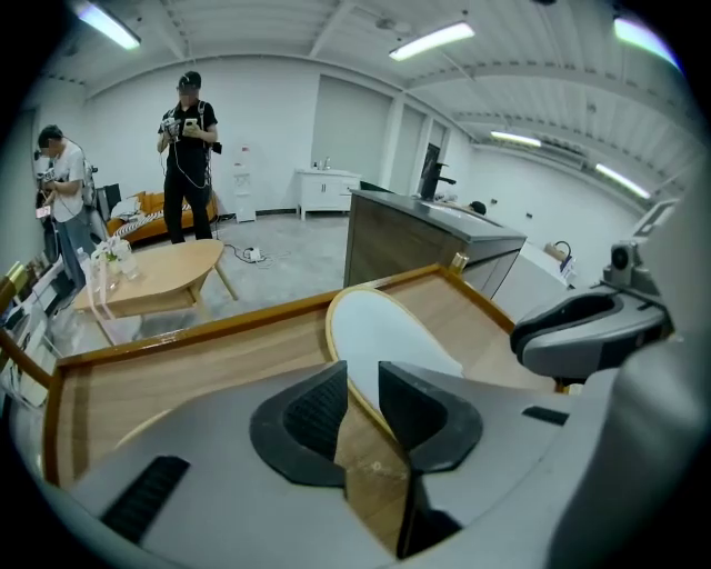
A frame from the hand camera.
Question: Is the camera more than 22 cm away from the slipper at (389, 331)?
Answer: no

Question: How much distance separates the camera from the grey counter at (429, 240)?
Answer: 36.3 cm

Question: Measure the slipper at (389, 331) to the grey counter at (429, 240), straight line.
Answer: 27.2 cm

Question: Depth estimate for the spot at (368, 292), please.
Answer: 20.3 cm

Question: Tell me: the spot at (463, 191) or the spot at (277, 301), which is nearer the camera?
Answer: the spot at (277, 301)

